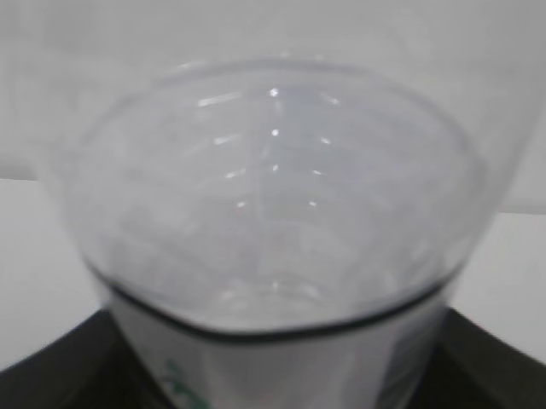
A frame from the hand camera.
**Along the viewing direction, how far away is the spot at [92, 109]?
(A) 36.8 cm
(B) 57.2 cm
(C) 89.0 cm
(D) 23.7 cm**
(A) 36.8 cm

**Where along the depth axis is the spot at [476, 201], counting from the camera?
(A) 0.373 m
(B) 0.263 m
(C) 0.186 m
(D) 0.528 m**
(A) 0.373 m

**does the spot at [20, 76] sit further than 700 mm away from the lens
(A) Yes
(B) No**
(B) No

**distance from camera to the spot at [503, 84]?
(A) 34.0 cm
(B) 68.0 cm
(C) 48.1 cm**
(A) 34.0 cm

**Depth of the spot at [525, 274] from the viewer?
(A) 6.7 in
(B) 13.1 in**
(B) 13.1 in

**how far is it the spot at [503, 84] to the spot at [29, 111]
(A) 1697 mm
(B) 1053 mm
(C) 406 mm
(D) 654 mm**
(C) 406 mm

